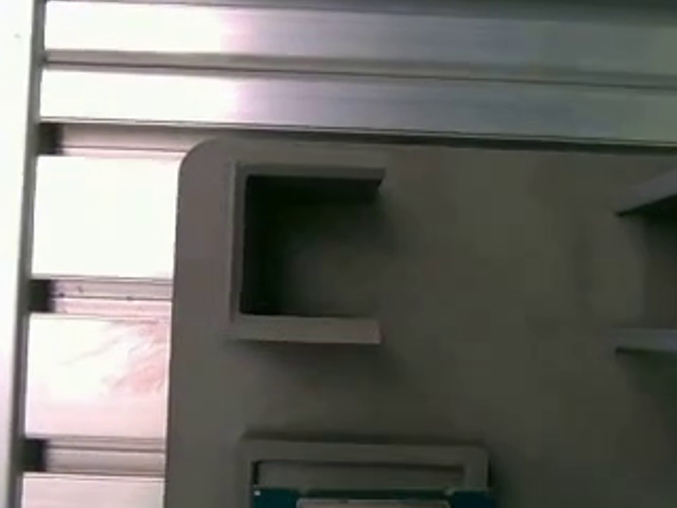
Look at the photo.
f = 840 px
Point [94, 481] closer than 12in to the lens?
yes
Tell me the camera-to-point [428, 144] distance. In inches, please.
8.5in
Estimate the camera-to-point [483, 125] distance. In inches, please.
8.5in
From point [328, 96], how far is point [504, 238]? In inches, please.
2.2in
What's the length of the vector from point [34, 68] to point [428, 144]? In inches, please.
4.0in
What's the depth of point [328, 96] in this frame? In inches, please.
8.5in
